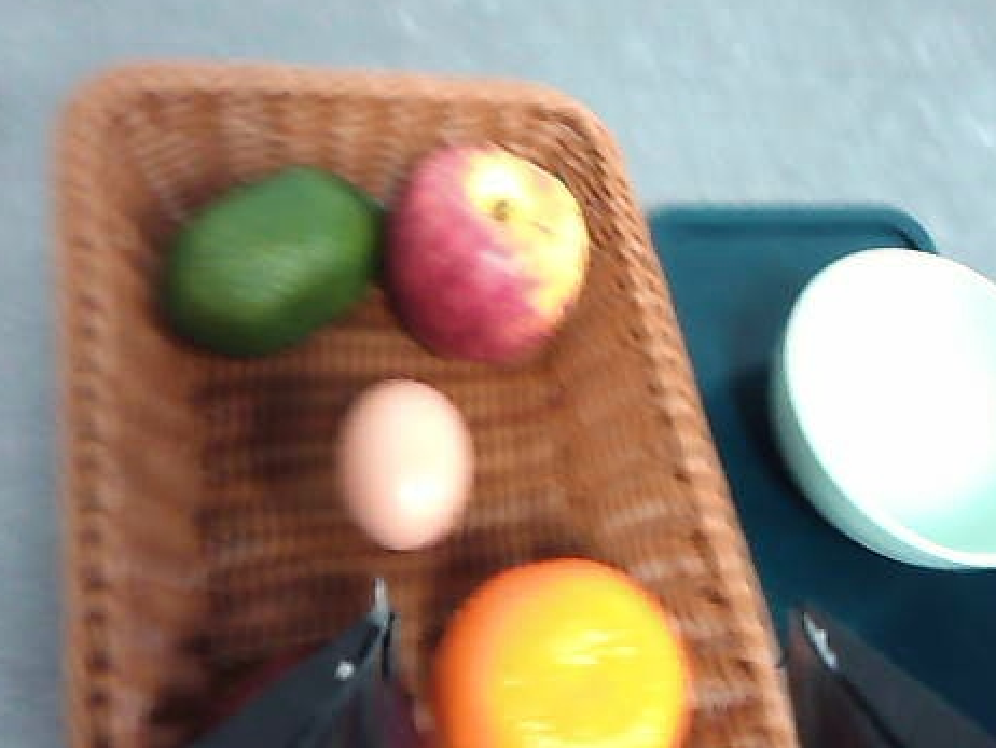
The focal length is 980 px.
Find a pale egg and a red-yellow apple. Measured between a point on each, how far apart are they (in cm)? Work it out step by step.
Pale egg: at (402, 462), depth ≈ 31.9 cm
Red-yellow apple: at (488, 248), depth ≈ 33.0 cm
Difference across the image ≈ 7.6 cm
Depth difference = 33.0 - 31.9 = 1.1 cm
Total distance = sqrt(difference across the image^2 + depth difference^2) = sqrt(7.6^2 + 1.1^2) = 7.7 cm
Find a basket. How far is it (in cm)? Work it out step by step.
Position in the image: (123, 430)
Edge pixels: (66, 503), (723, 482)
Span in the image = sqrt((723 - 66)^2 + (503 - 482)^2) = 657 px
Real span ≈ 20.1 cm
Depth = focal length * real span / span in the image = 980 * 20.1 / 657 = 30.0 cm
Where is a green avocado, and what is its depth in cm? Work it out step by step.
Position in the image: (272, 259)
Edge pixels: (167, 305), (379, 220)
Span in the image = sqrt((379 - 167)^2 + (305 - 220)^2) = 228 px
Real span ≈ 7.6 cm
Depth = focal length * real span / span in the image = 980 * 7.6 / 228 = 32.7 cm
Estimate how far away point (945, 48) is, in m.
0.603
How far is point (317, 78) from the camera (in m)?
0.357
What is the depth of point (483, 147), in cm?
35.9
